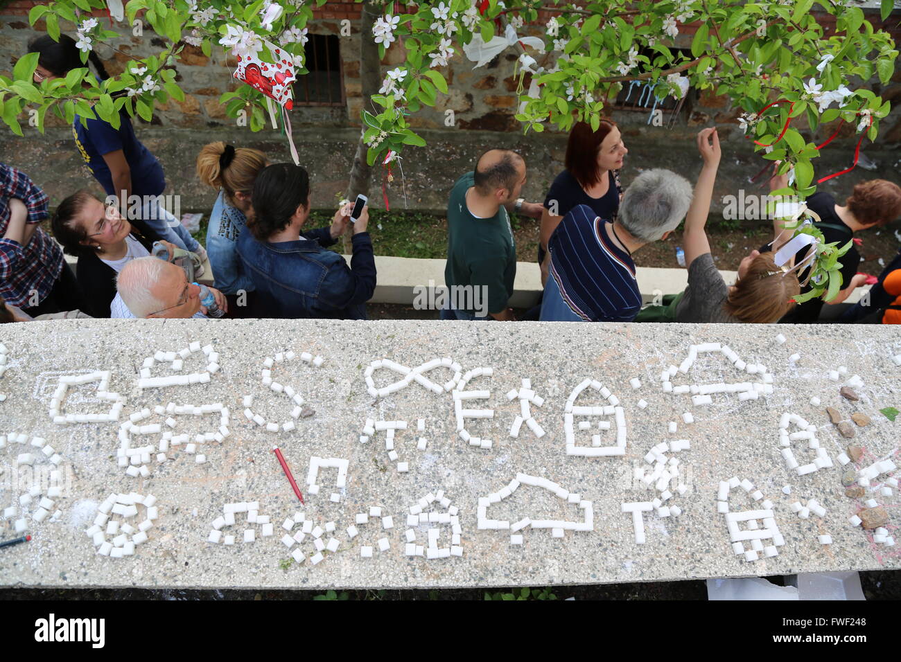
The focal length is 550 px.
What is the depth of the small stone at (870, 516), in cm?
184.3
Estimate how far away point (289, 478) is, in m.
1.848
